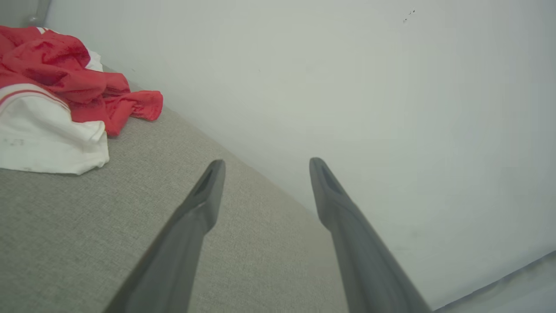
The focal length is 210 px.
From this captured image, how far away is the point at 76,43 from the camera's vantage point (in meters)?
0.273

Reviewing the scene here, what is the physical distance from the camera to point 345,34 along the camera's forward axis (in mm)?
544

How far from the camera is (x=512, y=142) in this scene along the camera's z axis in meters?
0.644

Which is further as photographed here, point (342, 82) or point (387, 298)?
point (342, 82)

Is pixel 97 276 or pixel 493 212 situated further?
pixel 493 212

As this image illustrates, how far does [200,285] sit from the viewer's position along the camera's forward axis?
0.223 m

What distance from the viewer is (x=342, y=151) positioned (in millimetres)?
672

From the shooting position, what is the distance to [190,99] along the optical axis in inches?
24.42

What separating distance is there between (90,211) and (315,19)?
58.4 cm

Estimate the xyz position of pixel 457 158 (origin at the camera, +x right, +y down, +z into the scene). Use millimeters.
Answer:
(588, 25, 672)

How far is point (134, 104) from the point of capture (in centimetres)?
33.3

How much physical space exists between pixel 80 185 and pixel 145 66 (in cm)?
49.3

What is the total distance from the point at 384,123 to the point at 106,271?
2.233 feet

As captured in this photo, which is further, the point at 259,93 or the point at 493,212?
the point at 493,212

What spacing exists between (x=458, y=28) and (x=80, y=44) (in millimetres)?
813

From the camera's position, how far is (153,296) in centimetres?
5.4

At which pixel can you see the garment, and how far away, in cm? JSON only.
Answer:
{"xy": [64, 100], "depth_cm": 24.3}

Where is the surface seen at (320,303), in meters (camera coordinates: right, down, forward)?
(0.067, 0.237, 0.322)
